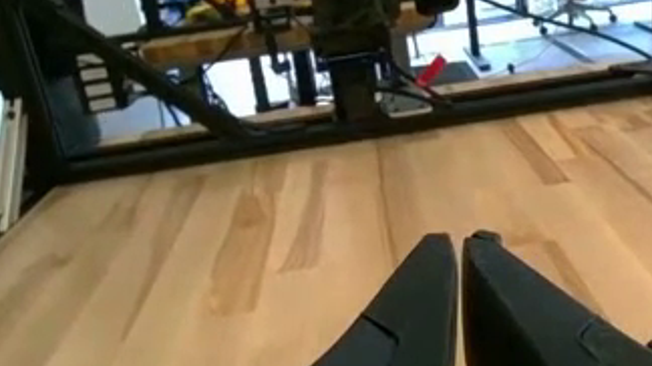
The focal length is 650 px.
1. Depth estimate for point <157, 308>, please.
~50.1 centimeters.
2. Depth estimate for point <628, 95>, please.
~76.3 centimeters.
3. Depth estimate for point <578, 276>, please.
~43.2 centimeters.
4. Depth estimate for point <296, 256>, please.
~53.5 centimeters.
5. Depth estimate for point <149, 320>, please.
~48.8 centimeters.
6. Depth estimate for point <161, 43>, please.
~167.9 centimeters.
